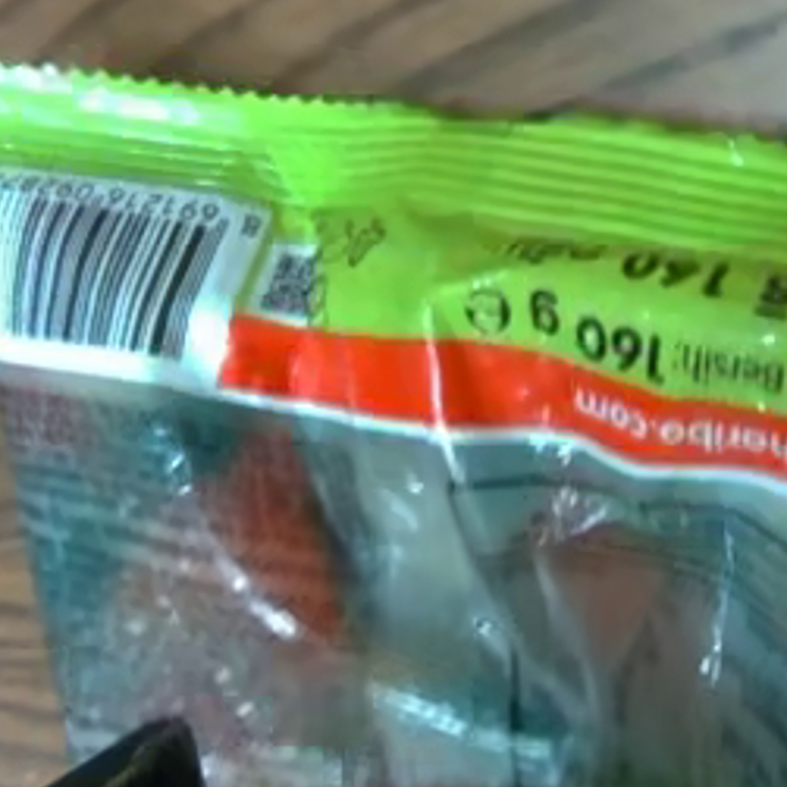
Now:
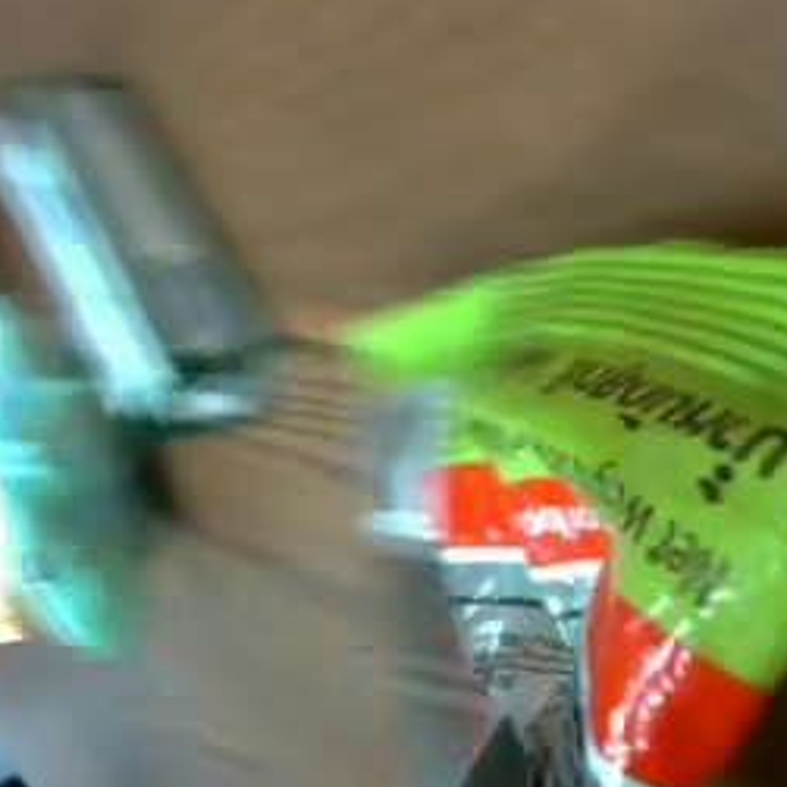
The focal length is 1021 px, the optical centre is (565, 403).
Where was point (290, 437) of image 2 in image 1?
out of view
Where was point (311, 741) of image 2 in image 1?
out of view
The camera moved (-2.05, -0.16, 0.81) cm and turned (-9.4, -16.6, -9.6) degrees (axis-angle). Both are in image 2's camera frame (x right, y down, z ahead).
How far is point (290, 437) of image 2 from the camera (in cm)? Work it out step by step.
Match in image 1: out of view, so can't triangulate
Estimated depth ~ 26.1 cm
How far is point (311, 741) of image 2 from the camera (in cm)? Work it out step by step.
Match in image 1: out of view, so can't triangulate
Estimated depth ~ 31.4 cm
